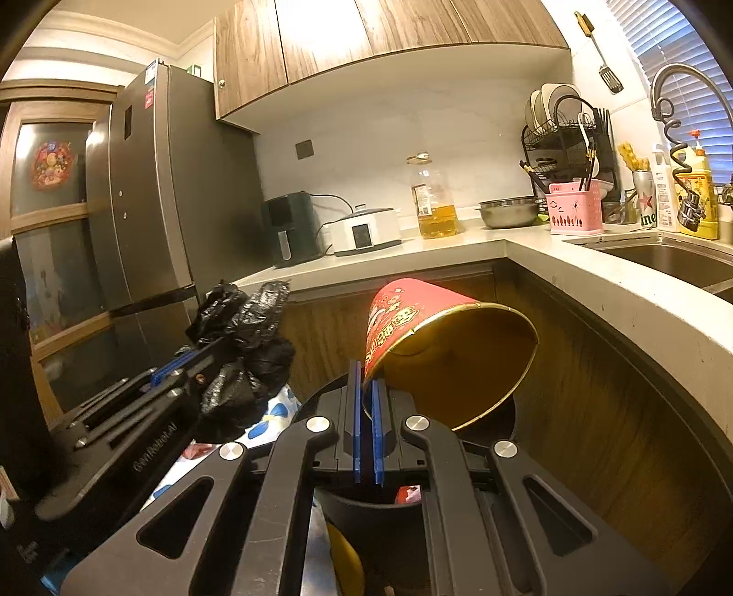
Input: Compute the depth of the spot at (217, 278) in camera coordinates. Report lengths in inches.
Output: ~38 inches
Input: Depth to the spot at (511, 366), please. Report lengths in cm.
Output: ~13 centimeters
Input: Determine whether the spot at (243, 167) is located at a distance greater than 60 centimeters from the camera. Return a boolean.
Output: true
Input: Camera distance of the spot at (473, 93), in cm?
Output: ~99 centimeters
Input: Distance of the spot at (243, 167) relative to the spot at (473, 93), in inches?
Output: ~45 inches
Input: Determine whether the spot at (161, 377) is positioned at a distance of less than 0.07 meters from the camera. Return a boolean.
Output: false
